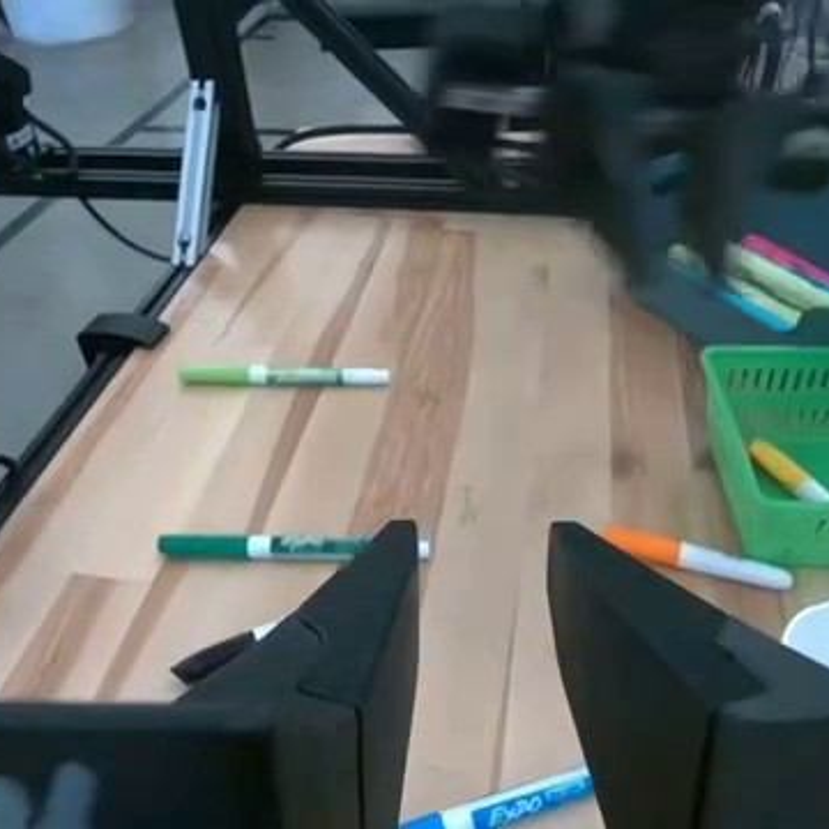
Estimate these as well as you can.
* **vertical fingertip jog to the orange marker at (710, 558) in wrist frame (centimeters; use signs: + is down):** 12.7
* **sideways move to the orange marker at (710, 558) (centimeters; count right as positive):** 12.8
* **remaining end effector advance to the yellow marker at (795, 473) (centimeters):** 25.5
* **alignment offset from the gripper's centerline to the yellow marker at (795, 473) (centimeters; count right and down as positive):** [18.8, 10.6]
